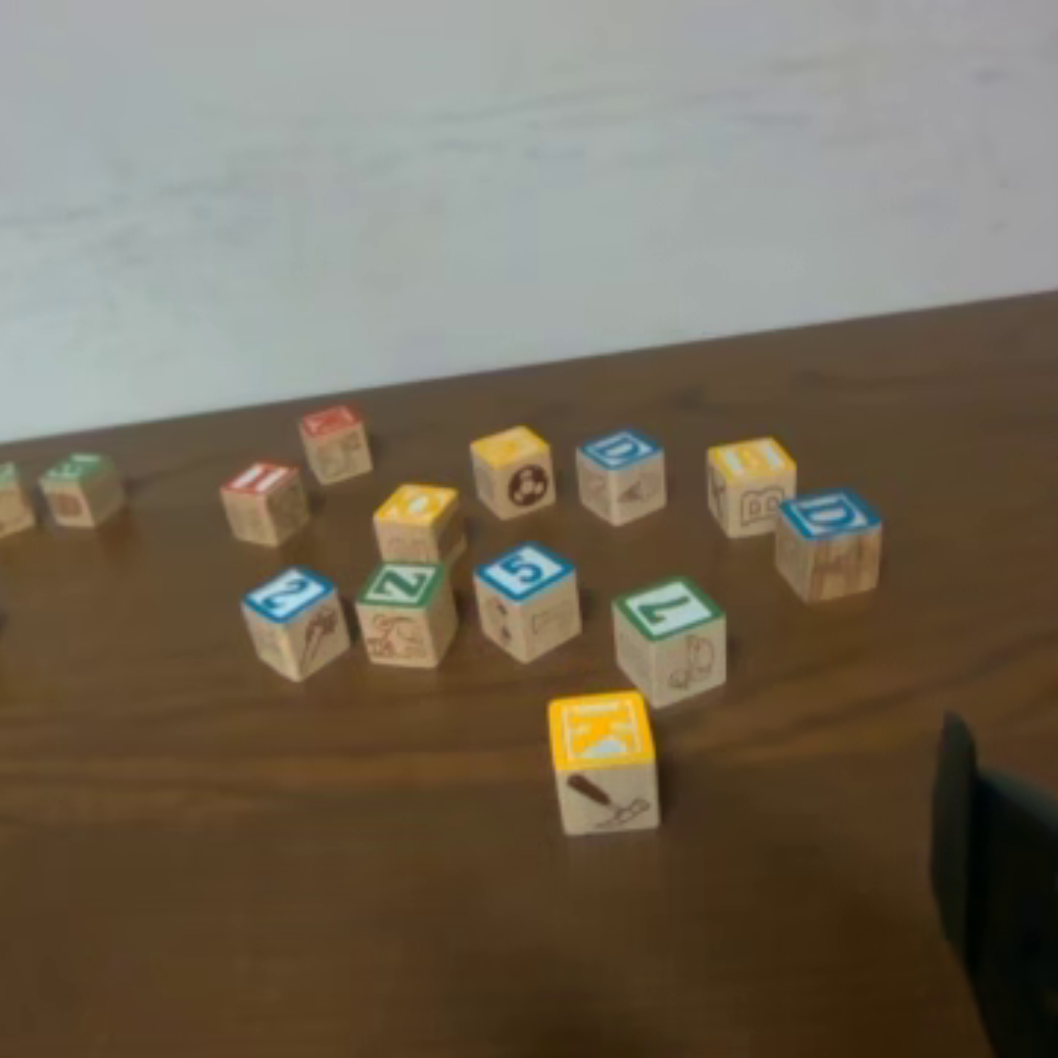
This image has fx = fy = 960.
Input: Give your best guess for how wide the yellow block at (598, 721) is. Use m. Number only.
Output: 0.030
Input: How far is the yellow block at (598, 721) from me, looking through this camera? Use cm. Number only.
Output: 29.9
